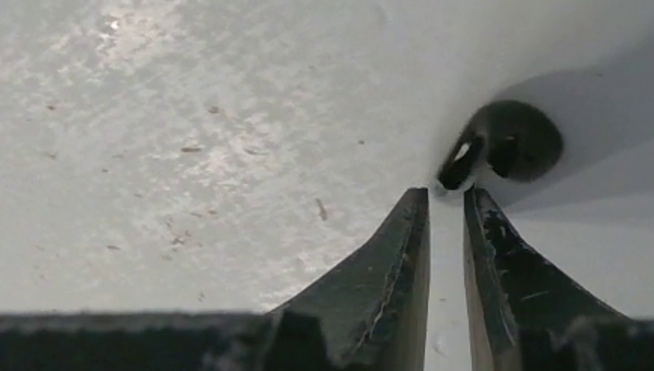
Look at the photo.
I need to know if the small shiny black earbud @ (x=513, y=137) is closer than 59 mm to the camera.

no

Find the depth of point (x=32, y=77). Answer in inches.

7.2

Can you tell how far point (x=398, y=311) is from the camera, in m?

0.079

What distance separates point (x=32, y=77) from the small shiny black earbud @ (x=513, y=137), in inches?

5.0

